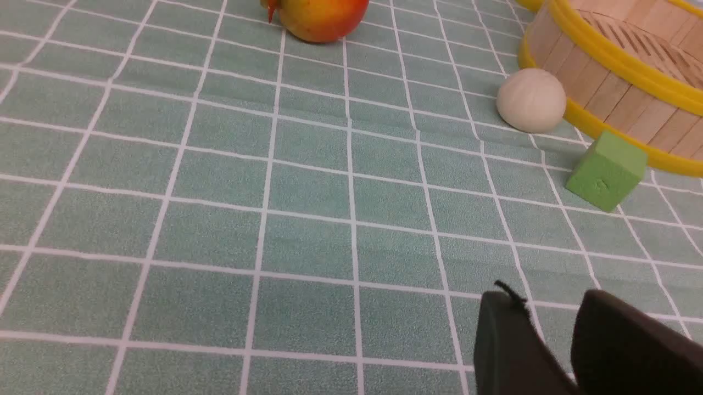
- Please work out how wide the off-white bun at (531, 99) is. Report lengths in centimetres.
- 5.0 centimetres
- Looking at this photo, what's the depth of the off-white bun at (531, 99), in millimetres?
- 360 millimetres
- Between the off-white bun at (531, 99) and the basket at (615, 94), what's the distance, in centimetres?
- 6.9 centimetres
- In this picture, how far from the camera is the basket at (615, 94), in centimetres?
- 37.3 centimetres
